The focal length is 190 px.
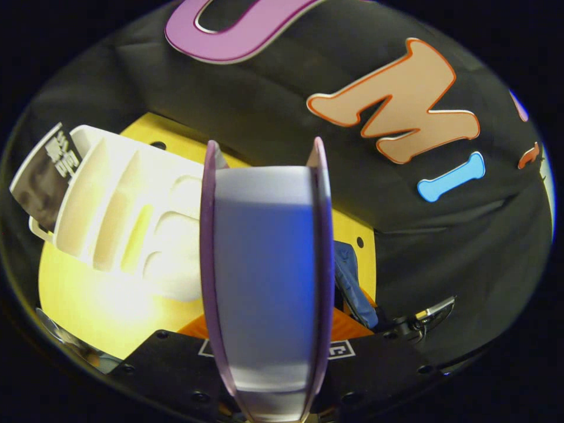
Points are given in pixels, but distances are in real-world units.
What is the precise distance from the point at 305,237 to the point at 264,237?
1.4cm

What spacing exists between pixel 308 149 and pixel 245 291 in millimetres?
402

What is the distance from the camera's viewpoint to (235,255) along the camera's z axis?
0.07 m

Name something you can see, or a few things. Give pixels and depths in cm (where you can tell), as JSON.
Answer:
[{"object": "blue schoolbag", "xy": [349, 284]}, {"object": "thick book", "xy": [264, 270], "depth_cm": 6.3}, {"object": "yellow table", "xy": [93, 305]}, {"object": "white bookshelf", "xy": [128, 218]}]

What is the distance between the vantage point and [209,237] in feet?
0.21

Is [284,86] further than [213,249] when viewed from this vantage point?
Yes

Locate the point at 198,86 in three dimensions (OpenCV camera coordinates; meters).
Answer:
(-0.164, -0.285, 0.268)

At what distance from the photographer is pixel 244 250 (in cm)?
6.5

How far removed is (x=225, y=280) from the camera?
63 millimetres

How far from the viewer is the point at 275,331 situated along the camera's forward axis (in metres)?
0.06

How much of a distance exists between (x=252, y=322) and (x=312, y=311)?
0.077 ft

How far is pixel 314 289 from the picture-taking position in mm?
62

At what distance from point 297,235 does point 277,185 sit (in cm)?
2.2

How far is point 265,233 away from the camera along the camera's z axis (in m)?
0.07

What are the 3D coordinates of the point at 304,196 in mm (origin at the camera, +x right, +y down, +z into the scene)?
(8, -6, 69)

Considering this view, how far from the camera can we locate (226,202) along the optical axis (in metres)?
0.07

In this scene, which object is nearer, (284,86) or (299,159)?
(284,86)
